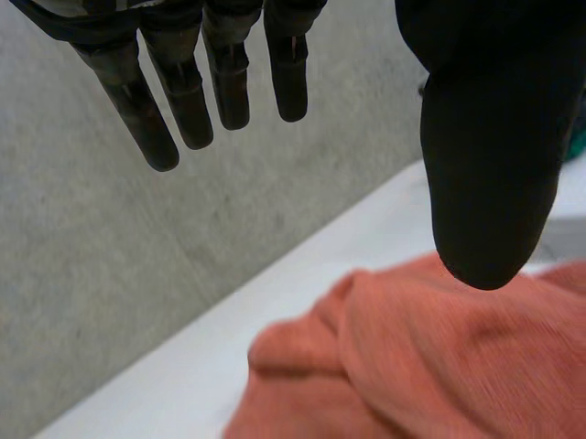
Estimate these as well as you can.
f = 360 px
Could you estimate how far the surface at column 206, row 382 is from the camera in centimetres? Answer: 44.7 cm, roughly.
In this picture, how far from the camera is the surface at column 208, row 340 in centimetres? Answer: Maybe 56.4 cm.
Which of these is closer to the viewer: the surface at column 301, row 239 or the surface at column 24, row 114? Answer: The surface at column 24, row 114 is nearer.
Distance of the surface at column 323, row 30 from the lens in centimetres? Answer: It's roughly 84.5 cm from the lens.
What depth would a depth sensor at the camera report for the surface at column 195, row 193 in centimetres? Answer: Its depth is about 69.6 cm.
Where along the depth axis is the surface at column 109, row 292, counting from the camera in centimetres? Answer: About 62.1 cm from the camera.
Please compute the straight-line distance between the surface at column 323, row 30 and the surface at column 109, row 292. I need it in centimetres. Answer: 73.2 cm or so.
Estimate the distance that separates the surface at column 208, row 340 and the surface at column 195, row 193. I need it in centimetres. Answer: Best guess: 28.2 cm.
